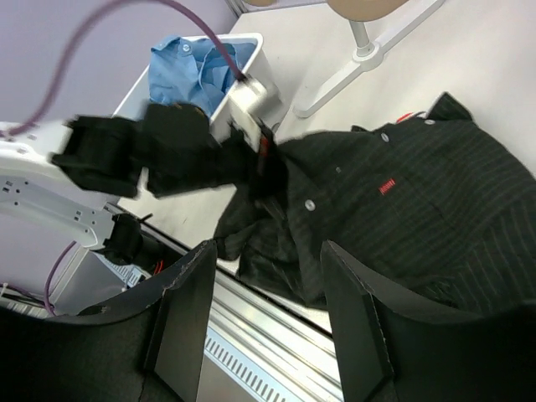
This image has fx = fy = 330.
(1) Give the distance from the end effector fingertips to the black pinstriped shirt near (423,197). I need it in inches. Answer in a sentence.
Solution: Distance from the claw tips to the black pinstriped shirt near (423,197) is estimated at 14.2 in.
